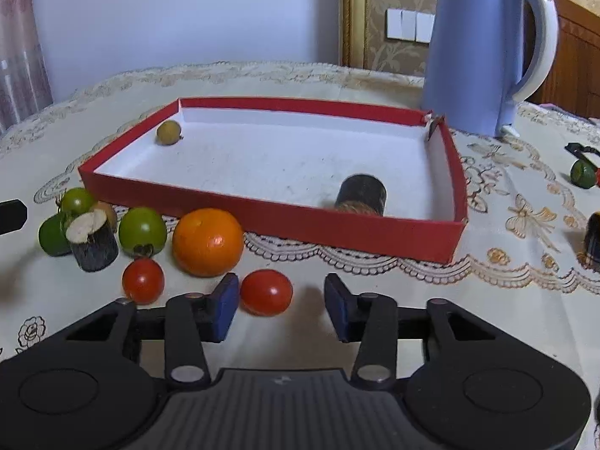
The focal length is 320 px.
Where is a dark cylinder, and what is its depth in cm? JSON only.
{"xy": [361, 193], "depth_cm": 19.5}
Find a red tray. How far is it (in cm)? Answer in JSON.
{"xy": [267, 215], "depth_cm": 20.0}
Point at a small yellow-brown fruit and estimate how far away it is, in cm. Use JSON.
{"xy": [168, 131], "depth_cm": 32.3}
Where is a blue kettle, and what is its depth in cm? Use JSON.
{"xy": [484, 49], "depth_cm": 29.3}
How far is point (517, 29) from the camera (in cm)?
26.0
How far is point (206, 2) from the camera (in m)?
0.852
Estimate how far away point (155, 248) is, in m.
0.194
